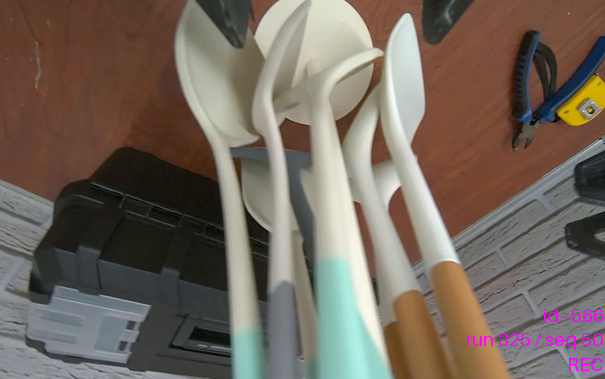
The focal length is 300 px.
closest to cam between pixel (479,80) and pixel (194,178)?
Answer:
Pixel (479,80) and pixel (194,178) differ in depth, and the closer of them is pixel (479,80).
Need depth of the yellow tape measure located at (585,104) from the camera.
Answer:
In camera coordinates, the yellow tape measure located at (585,104) has a depth of 14.4 in.
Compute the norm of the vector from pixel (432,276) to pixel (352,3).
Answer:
The segment joining pixel (432,276) and pixel (352,3) has a length of 11.6 in.
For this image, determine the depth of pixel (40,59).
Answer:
Pixel (40,59) is at a depth of 14.0 in.
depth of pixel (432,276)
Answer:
As far as I can tell, pixel (432,276) is 4.7 in from the camera.
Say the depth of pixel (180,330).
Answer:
Pixel (180,330) appears at a camera distance of 13.7 in.
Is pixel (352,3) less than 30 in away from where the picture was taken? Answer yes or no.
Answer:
Yes.
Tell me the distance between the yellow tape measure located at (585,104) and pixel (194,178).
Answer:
The actual distance between the yellow tape measure located at (585,104) and pixel (194,178) is close to 21.0 in.
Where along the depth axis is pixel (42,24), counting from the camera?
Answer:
The camera's distance to pixel (42,24) comes out to 13.3 in.
